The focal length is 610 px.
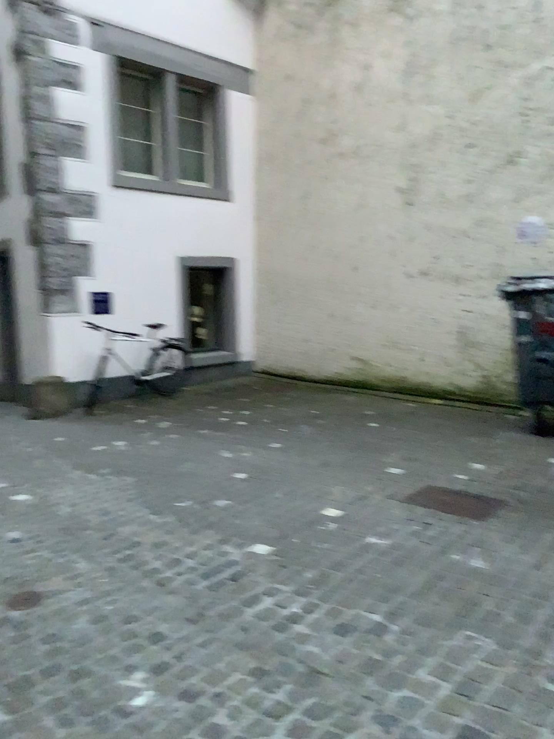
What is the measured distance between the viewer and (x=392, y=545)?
315 cm

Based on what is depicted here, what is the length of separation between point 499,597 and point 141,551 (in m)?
1.80

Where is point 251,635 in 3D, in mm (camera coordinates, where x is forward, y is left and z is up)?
(2439, 99, -1093)

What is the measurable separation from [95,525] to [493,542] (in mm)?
2260

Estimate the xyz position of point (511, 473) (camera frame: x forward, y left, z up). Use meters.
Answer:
(4.14, -1.59, -0.76)

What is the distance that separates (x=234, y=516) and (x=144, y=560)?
68 cm

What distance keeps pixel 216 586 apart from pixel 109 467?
88.6 inches

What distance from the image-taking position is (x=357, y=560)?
9.91 feet

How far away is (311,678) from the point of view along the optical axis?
7.13 feet

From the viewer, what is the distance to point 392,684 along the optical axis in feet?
6.97

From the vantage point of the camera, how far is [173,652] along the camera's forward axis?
91.7 inches

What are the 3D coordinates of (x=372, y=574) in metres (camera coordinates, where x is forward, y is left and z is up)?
(2.87, -0.45, -1.00)

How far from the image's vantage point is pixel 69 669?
2232mm

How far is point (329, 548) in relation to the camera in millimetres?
3170

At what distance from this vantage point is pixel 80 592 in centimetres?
283

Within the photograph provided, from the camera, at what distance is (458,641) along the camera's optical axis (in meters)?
2.34
